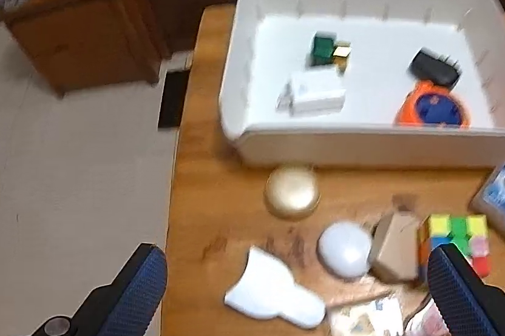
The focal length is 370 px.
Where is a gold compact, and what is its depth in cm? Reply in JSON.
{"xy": [292, 190], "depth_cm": 34.6}
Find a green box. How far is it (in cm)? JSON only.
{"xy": [323, 45], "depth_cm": 40.6}
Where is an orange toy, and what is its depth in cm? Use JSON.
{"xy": [432, 106], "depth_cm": 36.5}
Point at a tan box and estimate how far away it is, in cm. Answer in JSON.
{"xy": [396, 246], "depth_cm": 30.1}
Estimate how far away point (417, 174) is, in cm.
36.8
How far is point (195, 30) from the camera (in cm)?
123.2
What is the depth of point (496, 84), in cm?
38.7
